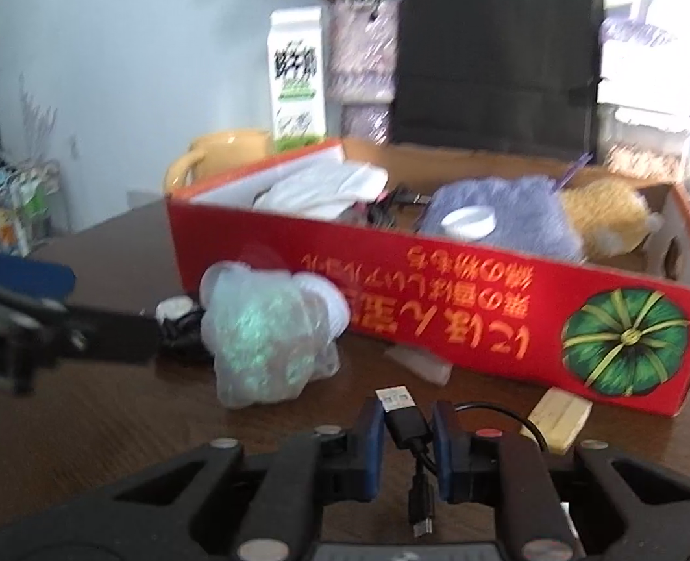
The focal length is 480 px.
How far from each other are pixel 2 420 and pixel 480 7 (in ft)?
2.005

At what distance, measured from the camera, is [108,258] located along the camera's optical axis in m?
0.419

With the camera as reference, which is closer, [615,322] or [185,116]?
[615,322]

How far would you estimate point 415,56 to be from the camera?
57.4cm

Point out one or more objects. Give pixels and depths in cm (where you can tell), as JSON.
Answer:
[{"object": "small wooden block", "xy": [563, 416], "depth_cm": 18.7}, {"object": "black USB cable", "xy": [405, 423]}]

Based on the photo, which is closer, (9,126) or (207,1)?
(207,1)

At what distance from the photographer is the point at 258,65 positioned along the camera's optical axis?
879 millimetres

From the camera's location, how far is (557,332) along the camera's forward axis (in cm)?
20.5

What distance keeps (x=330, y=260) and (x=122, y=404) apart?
135 millimetres

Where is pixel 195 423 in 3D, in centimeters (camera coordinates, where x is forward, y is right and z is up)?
(21.6, -7.3, -6.7)

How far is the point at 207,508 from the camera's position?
68 mm

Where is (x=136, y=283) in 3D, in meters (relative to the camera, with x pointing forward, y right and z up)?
(0.365, -0.169, -0.001)

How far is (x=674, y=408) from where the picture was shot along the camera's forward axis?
0.187 metres

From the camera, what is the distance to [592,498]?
0.068 meters

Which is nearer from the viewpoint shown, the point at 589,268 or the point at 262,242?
the point at 589,268

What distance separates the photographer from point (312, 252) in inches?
10.16

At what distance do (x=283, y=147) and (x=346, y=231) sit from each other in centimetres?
46.6

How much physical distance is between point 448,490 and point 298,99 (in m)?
0.629
